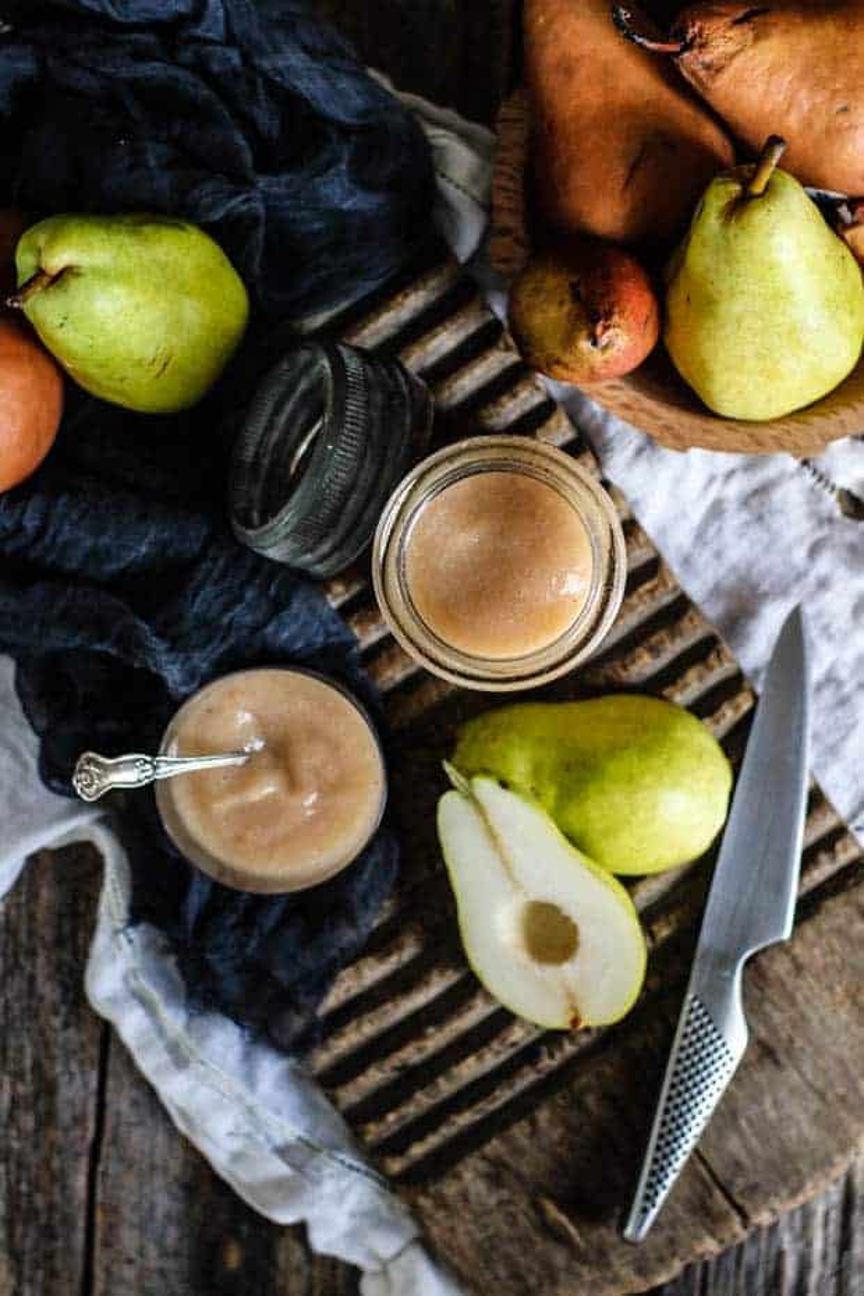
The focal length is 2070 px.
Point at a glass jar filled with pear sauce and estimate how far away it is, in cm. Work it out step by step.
Pixel: (498, 562)
Endpoints: (484, 436), (514, 687)
Size in the image = sqrt((514 - 484)**2 + (687 - 436)**2) = 253 px
Real size ~ 9.0 cm
Distance from the camera = focal length * real size / size in the image = 2070 * 9.0 / 253 = 73.6 cm
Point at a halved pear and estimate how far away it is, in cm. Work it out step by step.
Pixel: (538, 912)
Endpoints: (449, 769), (613, 1020)
Size in the image = sqrt((613 - 449)**2 + (1020 - 769)**2) = 300 px
Real size ~ 10.7 cm
Distance from the camera = focal length * real size / size in the image = 2070 * 10.7 / 300 = 73.8 cm
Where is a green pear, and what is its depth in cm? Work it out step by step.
Pixel: (609, 775)
Endpoints: (464, 728), (723, 811)
Size in the image = sqrt((723 - 464)**2 + (811 - 728)**2) = 272 px
Real size ~ 9.7 cm
Distance from the camera = focal length * real size / size in the image = 2070 * 9.7 / 272 = 73.8 cm
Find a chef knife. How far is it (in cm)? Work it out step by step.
Pixel: (735, 920)
Endpoints: (640, 1238), (796, 608)
Size in the image = sqrt((796 - 640)**2 + (1238 - 608)**2) = 649 px
Real size ~ 23.5 cm
Distance from the camera = focal length * real size / size in the image = 2070 * 23.5 / 649 = 75.0 cm
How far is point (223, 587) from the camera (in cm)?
74.5
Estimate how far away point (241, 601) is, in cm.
74.7
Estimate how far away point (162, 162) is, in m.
0.727
